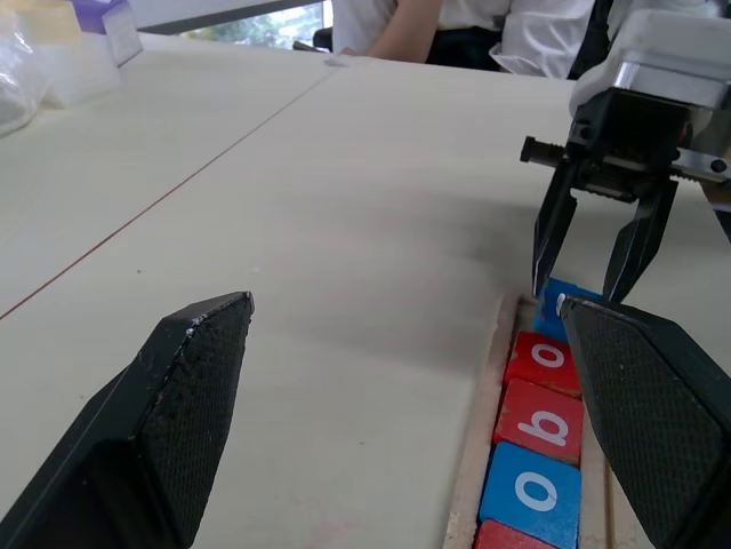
Guess how far the spot at pixel (631,87) is from the lens. Reply in plain English. The depth is 7.0 in.
Where along the depth axis is the spot at pixel (652,142), counting from the camera? Reply in plain English. Roughly 7.5 in.
I wonder if the spot at pixel (11,65) is further away from the camera than the spot at pixel (416,244). Answer yes or no. yes
